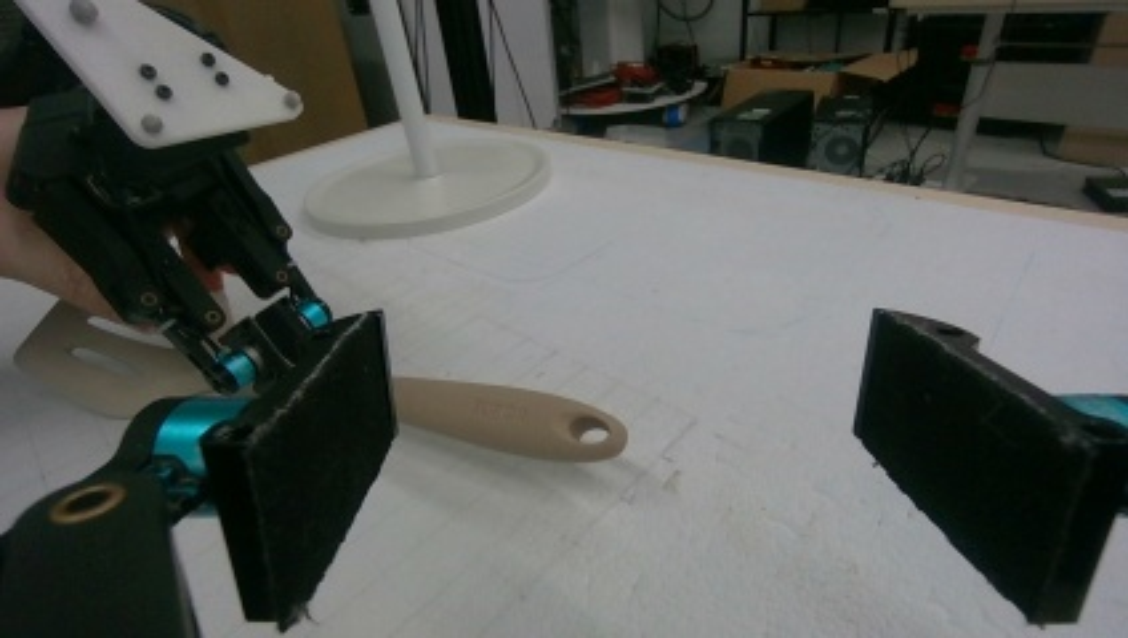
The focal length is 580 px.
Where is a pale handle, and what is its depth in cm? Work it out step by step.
Position in the image: (512, 418)
Edge pixels: (504, 449), (514, 389)
Span in pixels = sqrt((514 - 504)^2 + (449 - 389)^2) = 61 px
Physical span: about 2.1 cm
Depth = focal length * physical span / span in pixels = 580 * 2.1 / 61 = 20.0 cm
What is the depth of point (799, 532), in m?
0.180
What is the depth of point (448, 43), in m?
1.477
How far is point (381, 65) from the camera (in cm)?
224.5
